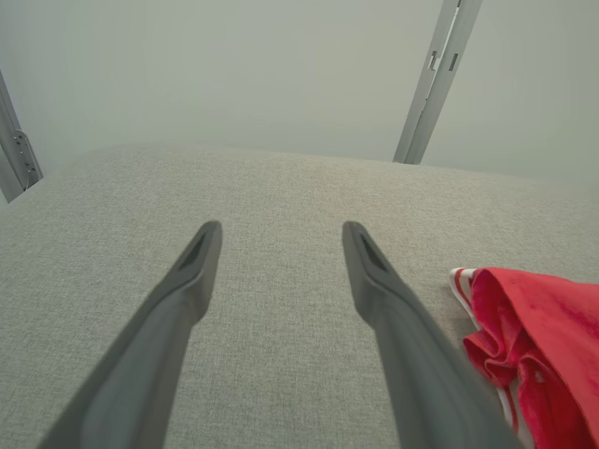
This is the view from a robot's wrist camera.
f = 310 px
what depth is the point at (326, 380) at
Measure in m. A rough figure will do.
0.20 m
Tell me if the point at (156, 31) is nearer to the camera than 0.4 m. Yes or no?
no
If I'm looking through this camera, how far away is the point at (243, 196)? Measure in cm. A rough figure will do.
34 cm
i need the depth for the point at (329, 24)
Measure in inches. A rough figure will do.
24 in
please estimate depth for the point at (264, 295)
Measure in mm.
240 mm
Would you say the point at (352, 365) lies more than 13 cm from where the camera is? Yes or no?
yes
